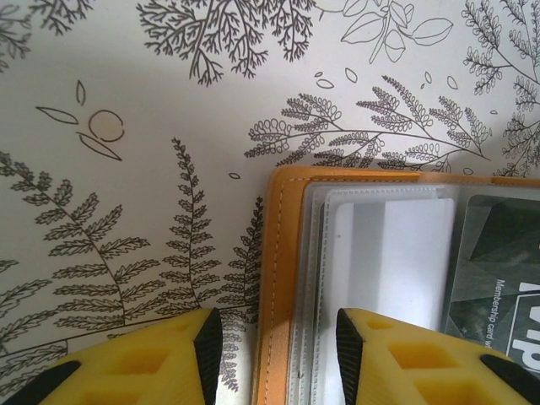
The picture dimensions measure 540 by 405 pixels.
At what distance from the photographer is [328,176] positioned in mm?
95

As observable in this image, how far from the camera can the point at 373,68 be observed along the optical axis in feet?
0.348

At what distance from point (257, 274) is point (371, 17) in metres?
0.088

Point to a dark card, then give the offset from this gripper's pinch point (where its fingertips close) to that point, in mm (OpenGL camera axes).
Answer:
[498, 270], offset (69, 13, -8)

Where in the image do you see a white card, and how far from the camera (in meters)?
(396, 253), 0.102 meters

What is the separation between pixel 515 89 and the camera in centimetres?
14.0

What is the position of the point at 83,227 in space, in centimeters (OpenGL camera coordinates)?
(-4.5, -0.6, -7.7)

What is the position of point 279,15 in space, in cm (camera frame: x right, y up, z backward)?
(0.2, 5.1, -9.0)

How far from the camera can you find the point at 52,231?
0.245 feet

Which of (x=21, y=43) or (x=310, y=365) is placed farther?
(x=310, y=365)

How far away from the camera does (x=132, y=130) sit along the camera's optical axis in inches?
3.09

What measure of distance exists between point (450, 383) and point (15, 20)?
0.352ft

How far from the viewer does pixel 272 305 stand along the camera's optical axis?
3.49 inches

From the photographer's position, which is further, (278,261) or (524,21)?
(524,21)

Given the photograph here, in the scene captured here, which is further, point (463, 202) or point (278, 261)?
point (463, 202)

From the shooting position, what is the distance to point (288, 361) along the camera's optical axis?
9.4 cm

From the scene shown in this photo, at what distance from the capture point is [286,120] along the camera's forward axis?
0.314 feet

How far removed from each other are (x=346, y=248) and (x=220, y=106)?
0.052 meters
